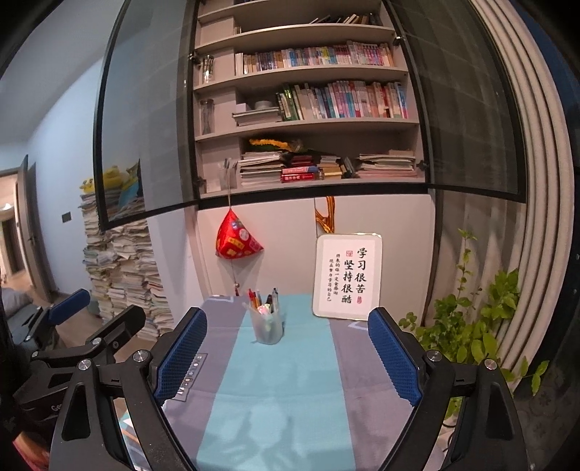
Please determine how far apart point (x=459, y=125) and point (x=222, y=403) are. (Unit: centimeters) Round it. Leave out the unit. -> 106
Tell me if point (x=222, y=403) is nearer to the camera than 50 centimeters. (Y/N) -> Y
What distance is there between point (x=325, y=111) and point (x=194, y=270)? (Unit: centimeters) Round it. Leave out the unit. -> 95
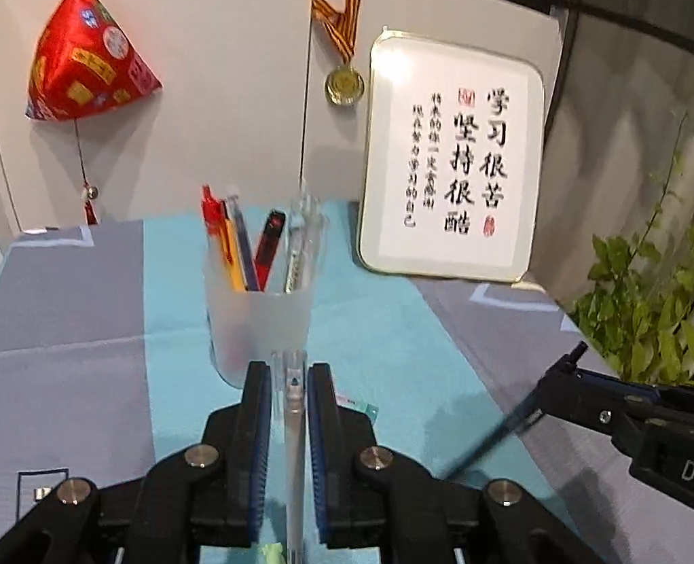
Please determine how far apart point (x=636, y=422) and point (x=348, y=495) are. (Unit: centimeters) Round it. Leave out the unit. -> 10
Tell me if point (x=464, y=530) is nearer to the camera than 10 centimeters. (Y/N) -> Y
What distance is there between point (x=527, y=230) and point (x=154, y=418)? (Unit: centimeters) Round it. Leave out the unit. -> 39
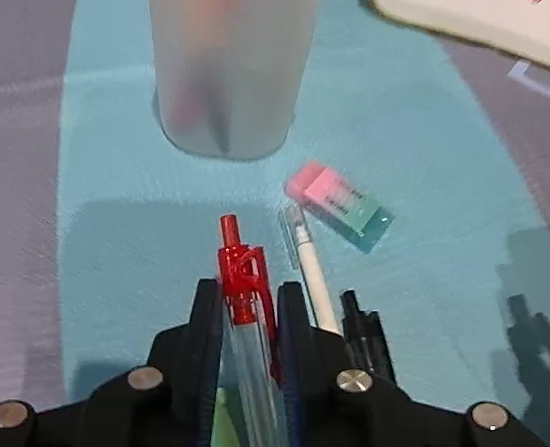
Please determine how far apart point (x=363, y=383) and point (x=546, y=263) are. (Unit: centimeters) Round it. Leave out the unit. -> 18
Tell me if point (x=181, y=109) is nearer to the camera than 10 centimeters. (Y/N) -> N
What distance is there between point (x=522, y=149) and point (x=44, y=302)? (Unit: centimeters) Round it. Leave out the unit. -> 28
